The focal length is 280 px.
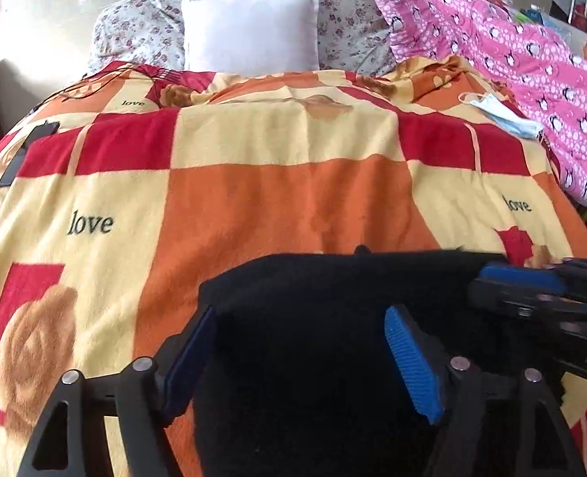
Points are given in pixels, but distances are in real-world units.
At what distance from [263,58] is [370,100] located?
35.3 centimetres

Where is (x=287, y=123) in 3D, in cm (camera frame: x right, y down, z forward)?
(-0.6, -11.4, 25.8)

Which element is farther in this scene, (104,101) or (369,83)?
(369,83)

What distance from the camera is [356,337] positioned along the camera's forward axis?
12.2cm

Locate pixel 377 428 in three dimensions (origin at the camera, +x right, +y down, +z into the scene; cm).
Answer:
(3.9, 9.1, 10.5)

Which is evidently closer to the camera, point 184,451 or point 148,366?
point 148,366

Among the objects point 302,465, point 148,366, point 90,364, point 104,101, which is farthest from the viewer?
point 104,101

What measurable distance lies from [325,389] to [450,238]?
185 millimetres

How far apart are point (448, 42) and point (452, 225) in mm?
967

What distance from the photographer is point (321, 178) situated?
0.243 meters

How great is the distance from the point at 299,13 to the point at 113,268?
78.4 cm

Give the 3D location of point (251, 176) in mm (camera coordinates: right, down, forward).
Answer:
(-38, -55, 240)

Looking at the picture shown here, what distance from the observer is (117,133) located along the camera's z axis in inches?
9.18

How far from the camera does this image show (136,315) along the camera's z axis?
15.8 cm

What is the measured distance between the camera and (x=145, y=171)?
0.229 m

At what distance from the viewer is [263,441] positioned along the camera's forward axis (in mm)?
103

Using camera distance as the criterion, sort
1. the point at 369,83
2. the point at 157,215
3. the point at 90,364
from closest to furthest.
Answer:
the point at 90,364, the point at 157,215, the point at 369,83

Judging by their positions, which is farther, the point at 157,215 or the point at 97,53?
the point at 97,53

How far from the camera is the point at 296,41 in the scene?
0.606m

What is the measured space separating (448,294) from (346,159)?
0.164m

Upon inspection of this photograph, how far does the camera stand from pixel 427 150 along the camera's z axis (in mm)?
278

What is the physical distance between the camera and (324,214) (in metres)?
0.223

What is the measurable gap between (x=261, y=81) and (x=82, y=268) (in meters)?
0.512
